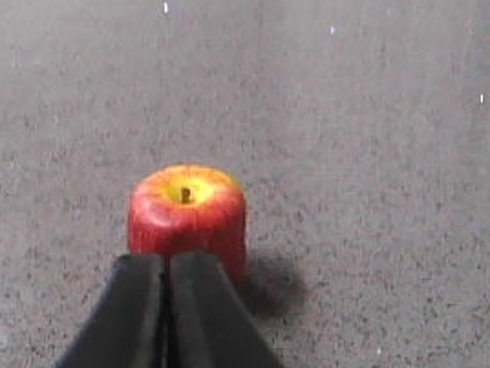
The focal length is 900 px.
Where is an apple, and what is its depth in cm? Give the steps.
Pixel: (189, 205)
Endpoints: (130, 197), (244, 231)
Apparent size = sqrt((244 - 130)**2 + (231 - 197)**2) = 119 px
Physical size ~ 6.2 cm
Distance = focal length * physical size / apparent size = 900 * 6.2 / 119 = 46.9 cm
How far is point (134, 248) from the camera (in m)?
0.47
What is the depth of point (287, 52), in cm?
81.1
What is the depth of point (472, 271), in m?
0.51
